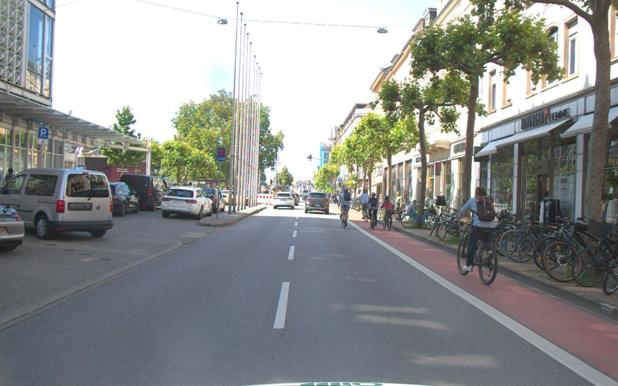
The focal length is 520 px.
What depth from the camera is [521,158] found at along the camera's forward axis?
24.6 m

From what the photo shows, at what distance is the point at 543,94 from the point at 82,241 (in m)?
18.9

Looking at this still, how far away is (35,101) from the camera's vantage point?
24.5 metres

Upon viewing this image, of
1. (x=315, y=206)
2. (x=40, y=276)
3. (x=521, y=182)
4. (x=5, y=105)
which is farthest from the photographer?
(x=315, y=206)

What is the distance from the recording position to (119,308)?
22.7 feet

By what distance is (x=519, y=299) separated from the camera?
8.18 meters

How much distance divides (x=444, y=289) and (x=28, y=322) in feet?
20.6

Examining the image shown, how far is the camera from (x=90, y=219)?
1370 cm

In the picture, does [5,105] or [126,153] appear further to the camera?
[126,153]

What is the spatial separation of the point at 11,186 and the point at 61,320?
20088 millimetres

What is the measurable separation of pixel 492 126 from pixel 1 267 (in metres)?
24.2

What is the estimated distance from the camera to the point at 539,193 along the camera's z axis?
73.4 ft

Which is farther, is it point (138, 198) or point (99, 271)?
point (138, 198)

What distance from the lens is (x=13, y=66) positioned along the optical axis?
2240 centimetres

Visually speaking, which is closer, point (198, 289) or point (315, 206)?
point (198, 289)

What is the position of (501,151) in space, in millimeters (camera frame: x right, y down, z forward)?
(9949, -1952, 27508)

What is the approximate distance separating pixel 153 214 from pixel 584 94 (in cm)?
2037

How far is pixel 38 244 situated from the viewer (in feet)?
41.8

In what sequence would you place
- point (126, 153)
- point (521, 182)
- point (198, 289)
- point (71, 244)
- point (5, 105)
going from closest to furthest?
point (198, 289) → point (71, 244) → point (5, 105) → point (521, 182) → point (126, 153)

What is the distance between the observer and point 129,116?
40.2m

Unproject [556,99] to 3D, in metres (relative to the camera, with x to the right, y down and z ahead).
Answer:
(9.94, -3.55, 21.34)

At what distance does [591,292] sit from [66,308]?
7.94 m

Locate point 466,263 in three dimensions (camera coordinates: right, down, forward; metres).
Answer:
(3.15, 1.45, 10.73)
